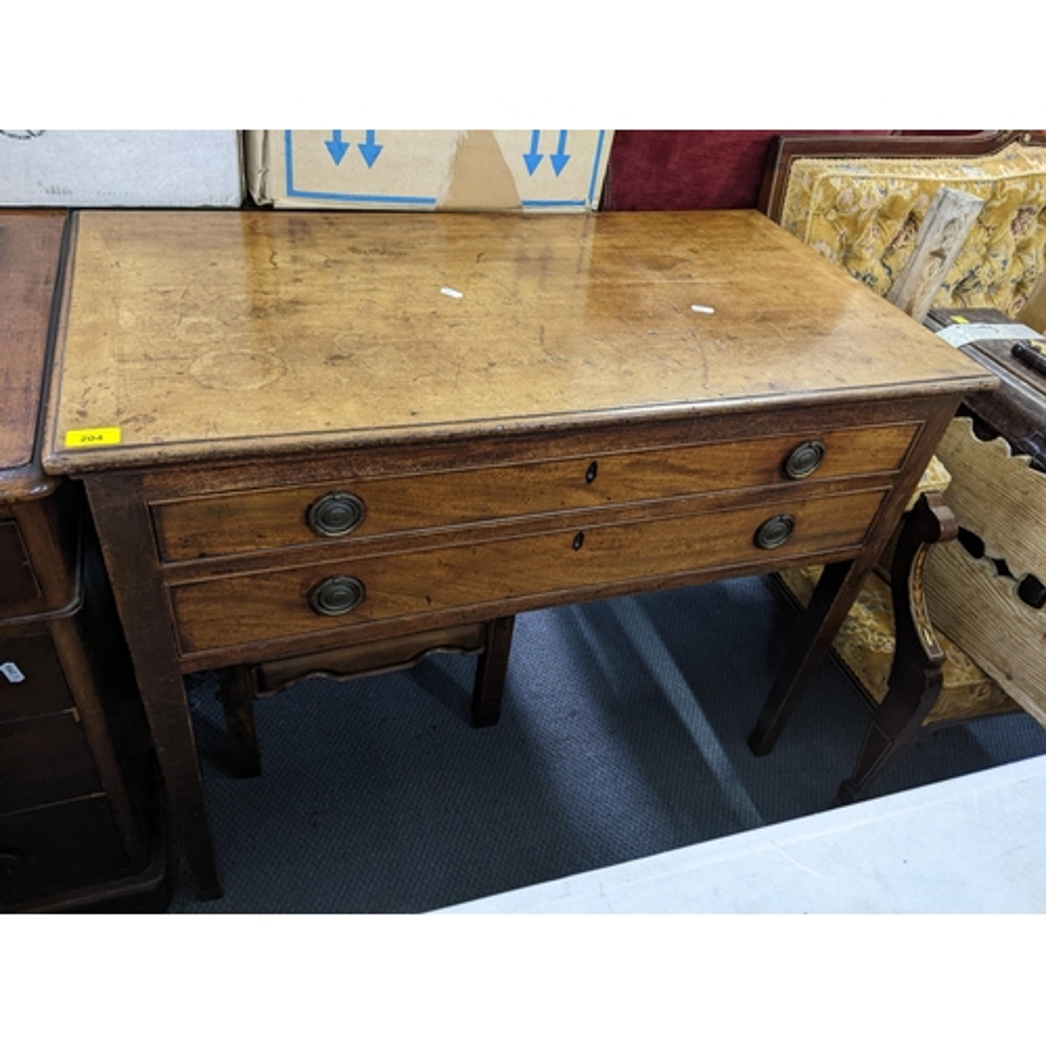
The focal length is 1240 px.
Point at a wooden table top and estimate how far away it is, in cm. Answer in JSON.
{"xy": [446, 329], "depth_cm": 141.5}
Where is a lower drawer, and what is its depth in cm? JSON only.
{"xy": [509, 572], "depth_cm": 146.2}
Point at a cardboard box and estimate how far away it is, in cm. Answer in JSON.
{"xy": [429, 168], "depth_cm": 164.9}
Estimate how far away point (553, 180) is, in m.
1.722
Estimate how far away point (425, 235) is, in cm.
161.8
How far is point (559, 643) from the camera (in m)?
2.212
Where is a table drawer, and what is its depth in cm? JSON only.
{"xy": [511, 488], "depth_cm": 137.4}
